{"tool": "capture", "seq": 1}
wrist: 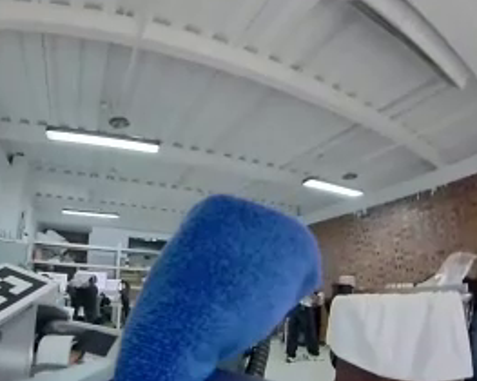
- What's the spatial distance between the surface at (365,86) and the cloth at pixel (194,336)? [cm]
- about 298.9 cm
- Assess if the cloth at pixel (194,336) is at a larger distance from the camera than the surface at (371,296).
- nope
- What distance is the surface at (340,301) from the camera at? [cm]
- about 86.2 cm
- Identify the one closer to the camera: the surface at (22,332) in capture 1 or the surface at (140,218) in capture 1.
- the surface at (22,332) in capture 1
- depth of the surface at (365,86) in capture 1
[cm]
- about 260.3 cm
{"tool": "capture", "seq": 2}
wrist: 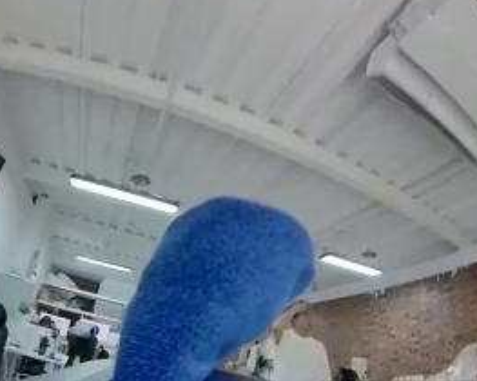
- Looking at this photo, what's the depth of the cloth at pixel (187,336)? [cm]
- about 7.8 cm
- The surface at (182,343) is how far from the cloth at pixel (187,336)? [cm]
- about 0.3 cm
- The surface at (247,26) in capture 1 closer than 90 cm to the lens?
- nope
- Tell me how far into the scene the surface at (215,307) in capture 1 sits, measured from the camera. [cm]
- about 8.3 cm
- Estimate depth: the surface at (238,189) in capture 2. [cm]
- about 309.7 cm
